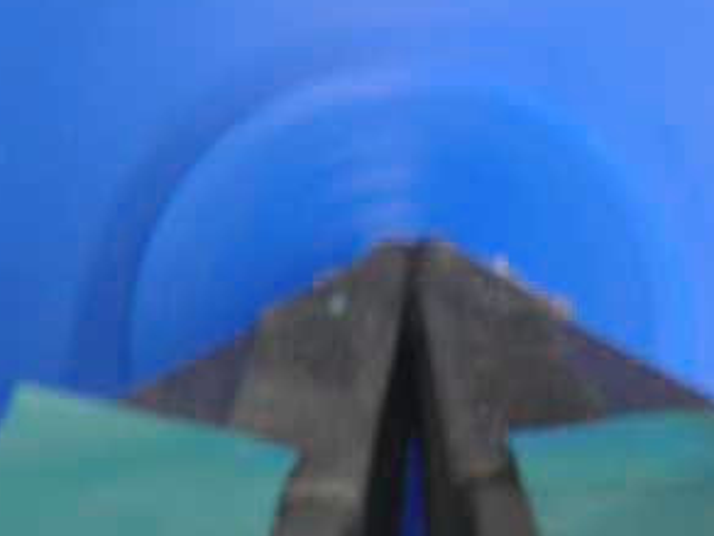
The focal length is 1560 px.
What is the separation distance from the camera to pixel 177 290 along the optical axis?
0.156 meters

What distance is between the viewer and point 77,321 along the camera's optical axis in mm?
157

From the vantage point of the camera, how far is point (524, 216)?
157mm

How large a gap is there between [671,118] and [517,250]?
2.1 centimetres

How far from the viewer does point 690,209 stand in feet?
0.514

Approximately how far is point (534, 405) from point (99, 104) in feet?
0.231

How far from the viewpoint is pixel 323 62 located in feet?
0.516

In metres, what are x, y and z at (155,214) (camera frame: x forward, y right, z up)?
(0.157, -0.020, 0.005)

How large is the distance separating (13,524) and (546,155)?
0.294 ft

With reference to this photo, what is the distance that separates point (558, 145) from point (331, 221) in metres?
0.024

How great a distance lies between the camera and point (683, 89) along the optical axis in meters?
0.157

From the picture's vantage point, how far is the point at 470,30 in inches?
6.20

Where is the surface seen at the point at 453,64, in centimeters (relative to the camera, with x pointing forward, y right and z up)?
(15.7, 1.0, 2.1)

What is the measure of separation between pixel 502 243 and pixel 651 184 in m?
0.016

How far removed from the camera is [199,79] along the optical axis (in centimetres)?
15.7

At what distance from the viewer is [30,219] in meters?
0.157

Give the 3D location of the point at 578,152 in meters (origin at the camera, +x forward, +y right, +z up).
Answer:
(0.157, 0.022, 0.012)

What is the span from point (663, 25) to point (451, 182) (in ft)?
0.088
